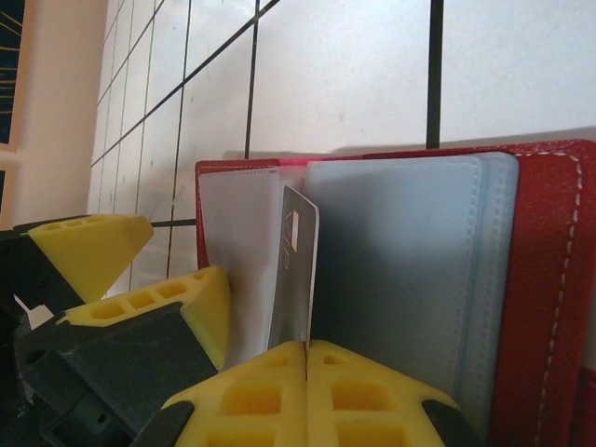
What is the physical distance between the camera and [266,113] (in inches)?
6.48

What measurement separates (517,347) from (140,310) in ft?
0.37

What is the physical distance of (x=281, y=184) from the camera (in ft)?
0.43

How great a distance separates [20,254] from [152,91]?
0.19 metres

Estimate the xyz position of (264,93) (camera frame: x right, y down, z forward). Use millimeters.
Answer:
(-15, -61, 168)

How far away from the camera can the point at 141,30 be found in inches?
15.20

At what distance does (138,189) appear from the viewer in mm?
334

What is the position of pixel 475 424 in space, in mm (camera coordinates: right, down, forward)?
(37, 41, 76)

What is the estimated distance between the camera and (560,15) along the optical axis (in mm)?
75

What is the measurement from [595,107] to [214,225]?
0.14m

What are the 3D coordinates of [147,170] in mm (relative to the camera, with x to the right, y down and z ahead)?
(-129, -49, 316)

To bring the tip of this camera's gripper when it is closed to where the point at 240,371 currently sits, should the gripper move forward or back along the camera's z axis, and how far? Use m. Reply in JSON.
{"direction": "back", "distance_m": 0.019}

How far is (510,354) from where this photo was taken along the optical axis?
0.07m

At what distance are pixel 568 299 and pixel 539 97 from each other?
0.04 m

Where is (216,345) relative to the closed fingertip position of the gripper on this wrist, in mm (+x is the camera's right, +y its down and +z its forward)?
(-33, 11, 48)

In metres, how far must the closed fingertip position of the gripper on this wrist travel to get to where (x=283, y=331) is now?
0.03

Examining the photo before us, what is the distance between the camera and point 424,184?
86 mm

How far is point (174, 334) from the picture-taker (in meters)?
0.13

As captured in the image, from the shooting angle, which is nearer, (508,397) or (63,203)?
(508,397)

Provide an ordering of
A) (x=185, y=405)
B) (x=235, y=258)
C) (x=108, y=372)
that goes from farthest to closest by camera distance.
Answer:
1. (x=235, y=258)
2. (x=108, y=372)
3. (x=185, y=405)

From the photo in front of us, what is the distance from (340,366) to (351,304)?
0.092 ft

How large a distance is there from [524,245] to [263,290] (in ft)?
0.30

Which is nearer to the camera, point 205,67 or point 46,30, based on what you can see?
point 205,67

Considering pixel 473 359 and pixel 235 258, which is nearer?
pixel 473 359

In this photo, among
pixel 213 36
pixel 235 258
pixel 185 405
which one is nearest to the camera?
pixel 185 405

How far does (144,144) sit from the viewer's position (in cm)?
32.9

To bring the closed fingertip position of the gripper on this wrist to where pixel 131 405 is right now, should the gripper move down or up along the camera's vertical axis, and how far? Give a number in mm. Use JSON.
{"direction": "down", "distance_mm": 25}
